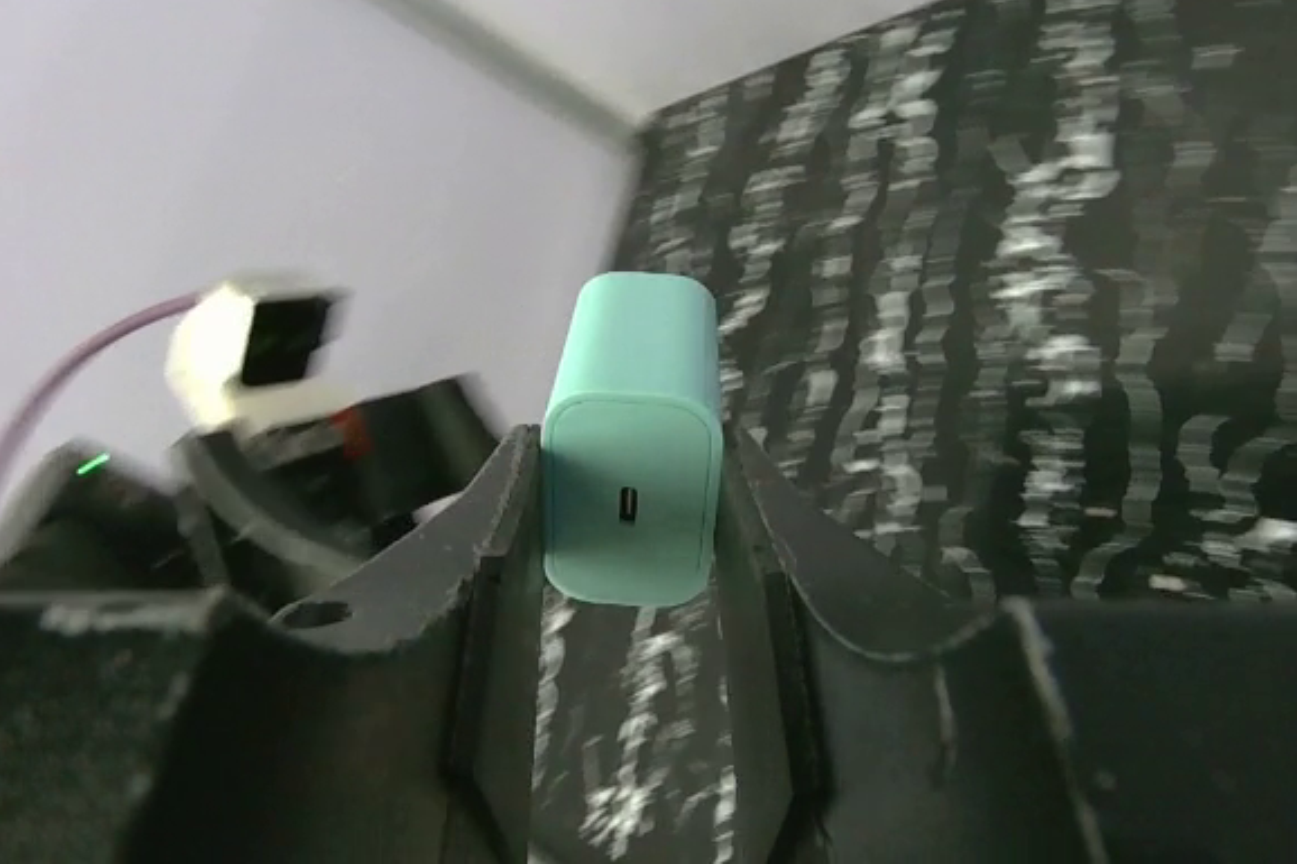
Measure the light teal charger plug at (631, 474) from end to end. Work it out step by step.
True size: about 5.8 cm
Opposite edges: (631, 272), (631, 604)
Size in the image = 604 - 272 = 332 px
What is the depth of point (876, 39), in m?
0.76
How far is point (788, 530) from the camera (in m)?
0.10
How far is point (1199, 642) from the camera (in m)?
0.04
